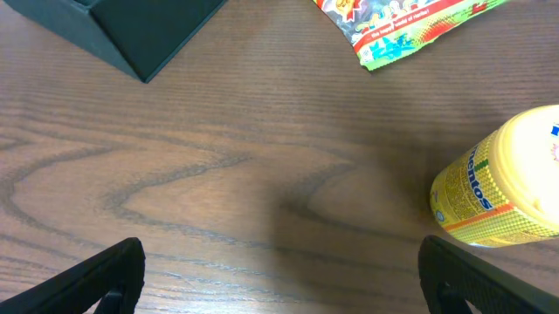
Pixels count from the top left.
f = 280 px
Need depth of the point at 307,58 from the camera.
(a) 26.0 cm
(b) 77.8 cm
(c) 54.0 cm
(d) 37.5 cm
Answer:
(a)
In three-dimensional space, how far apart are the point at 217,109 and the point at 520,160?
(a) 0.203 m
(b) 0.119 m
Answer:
(a)
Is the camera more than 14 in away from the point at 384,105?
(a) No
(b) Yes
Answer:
(a)
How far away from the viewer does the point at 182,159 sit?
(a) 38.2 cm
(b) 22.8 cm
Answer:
(b)
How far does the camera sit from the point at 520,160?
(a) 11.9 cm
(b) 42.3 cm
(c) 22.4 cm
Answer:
(a)
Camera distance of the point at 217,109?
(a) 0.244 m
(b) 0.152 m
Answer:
(a)
